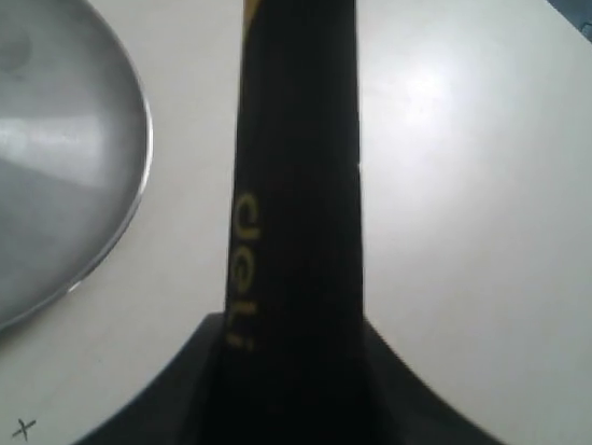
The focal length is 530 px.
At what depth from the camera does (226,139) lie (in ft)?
1.14

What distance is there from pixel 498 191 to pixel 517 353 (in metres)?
0.14

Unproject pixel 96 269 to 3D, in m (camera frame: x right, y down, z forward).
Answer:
(-0.102, 0.024, 0.271)

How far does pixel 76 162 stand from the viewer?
11.27 inches

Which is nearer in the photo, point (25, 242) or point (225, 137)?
point (25, 242)

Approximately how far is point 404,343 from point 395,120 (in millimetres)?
187

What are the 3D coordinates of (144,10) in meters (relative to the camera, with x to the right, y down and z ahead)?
(-0.105, -0.147, 0.364)

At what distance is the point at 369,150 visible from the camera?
40.7cm

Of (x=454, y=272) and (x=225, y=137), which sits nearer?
(x=225, y=137)

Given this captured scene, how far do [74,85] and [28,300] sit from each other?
131 mm

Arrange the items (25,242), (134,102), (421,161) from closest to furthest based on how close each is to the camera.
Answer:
(25,242), (134,102), (421,161)

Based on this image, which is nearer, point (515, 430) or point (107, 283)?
point (107, 283)

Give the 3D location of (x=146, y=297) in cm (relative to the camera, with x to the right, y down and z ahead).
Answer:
(-7.8, 3.9, 27.7)

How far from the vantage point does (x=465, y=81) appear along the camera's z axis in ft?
1.67

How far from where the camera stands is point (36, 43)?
305 millimetres

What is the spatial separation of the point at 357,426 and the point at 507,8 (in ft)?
2.12

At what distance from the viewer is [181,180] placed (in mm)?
317

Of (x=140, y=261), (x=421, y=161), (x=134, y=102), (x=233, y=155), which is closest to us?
(x=140, y=261)

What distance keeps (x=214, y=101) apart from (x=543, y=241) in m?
0.30

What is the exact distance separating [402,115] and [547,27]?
12.89 inches

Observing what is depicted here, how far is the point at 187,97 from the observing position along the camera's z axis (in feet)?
1.14

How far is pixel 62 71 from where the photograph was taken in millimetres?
305

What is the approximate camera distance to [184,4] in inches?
15.09
